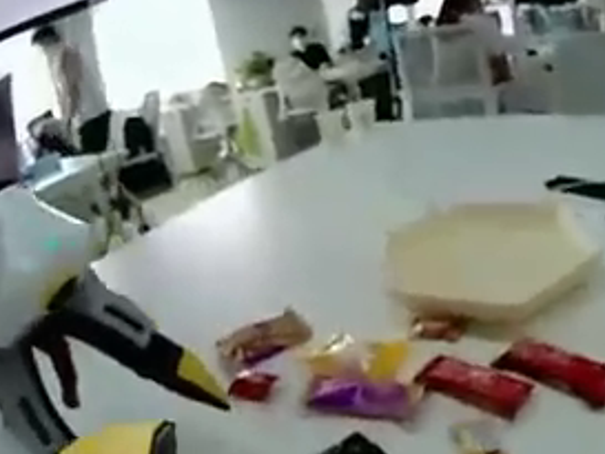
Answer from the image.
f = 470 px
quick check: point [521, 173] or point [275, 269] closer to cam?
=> point [275, 269]
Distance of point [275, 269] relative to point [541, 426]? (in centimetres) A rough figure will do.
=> 37
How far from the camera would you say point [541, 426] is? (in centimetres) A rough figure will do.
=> 25
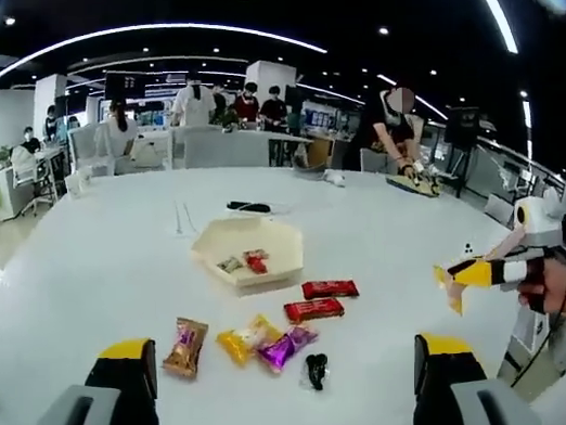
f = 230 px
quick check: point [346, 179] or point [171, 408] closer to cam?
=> point [171, 408]
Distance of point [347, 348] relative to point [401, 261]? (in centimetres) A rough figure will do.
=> 31
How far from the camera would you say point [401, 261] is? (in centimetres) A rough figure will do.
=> 49
